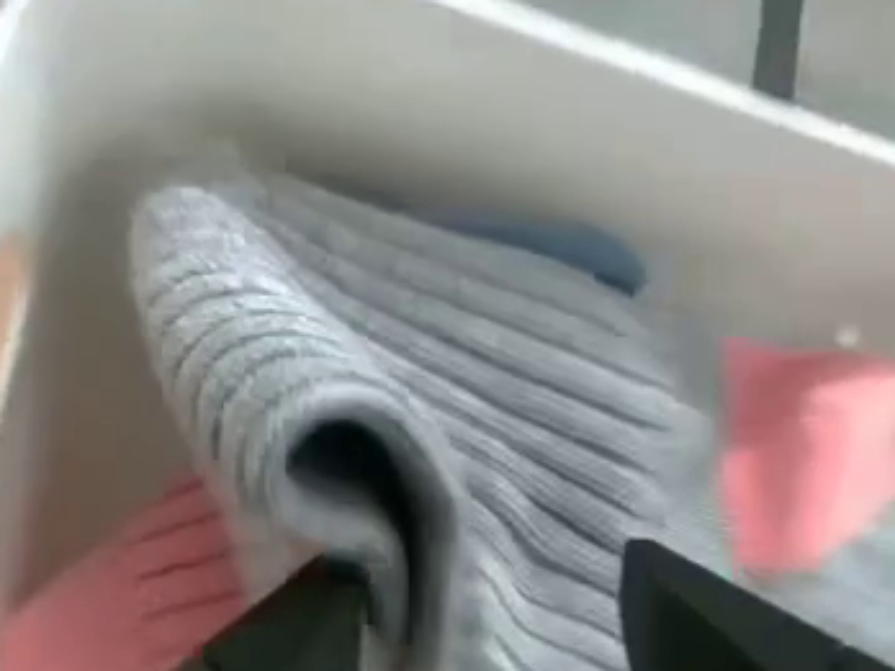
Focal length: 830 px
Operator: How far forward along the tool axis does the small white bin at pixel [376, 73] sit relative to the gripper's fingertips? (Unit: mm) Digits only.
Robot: 36
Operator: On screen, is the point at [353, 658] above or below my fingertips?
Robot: Below
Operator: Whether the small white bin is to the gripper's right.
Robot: No
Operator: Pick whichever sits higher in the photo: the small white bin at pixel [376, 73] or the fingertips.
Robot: The small white bin at pixel [376, 73]
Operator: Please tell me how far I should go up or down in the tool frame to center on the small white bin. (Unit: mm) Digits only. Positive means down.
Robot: -62
